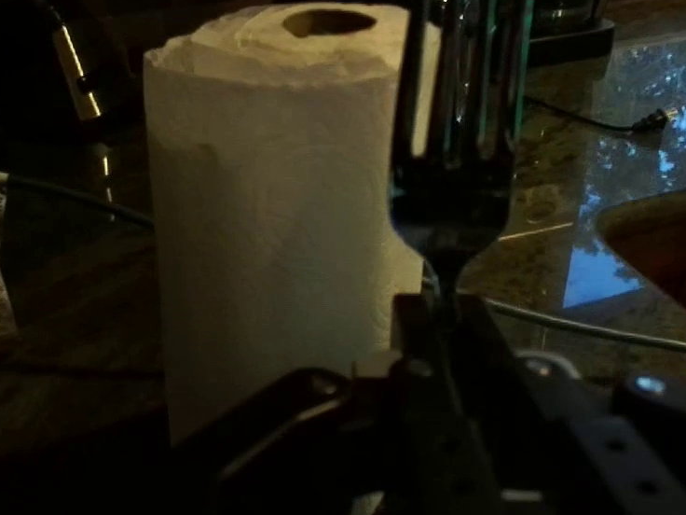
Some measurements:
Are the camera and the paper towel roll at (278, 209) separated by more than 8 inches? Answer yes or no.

yes

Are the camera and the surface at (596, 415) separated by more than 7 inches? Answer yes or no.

no

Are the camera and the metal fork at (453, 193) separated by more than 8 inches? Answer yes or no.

no

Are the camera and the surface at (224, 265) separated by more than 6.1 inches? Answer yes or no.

yes

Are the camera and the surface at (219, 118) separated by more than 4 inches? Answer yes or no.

yes

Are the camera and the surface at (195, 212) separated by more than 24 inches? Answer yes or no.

no

